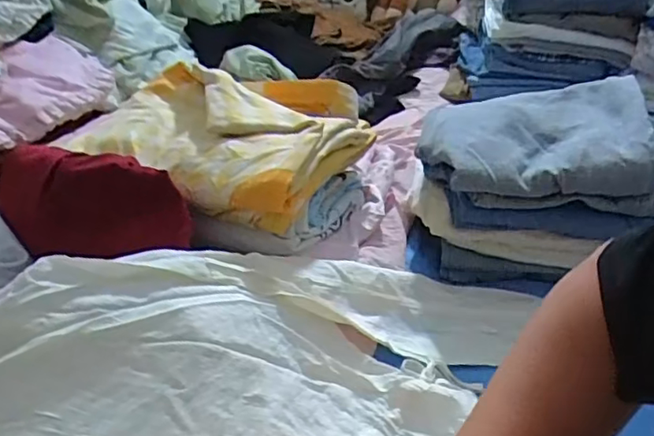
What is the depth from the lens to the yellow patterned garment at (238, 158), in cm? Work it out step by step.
Opposite edges: (64, 146), (375, 134)
Actual size across the view ≈ 37.5 cm
Size in pixels = sqrt((375 - 64)^2 + (146 - 134)^2) = 311 px
Focal length ≈ 590 px
Distance = focal length * actual size / size in pixels = 590 * 37.5 / 311 = 71.1 cm
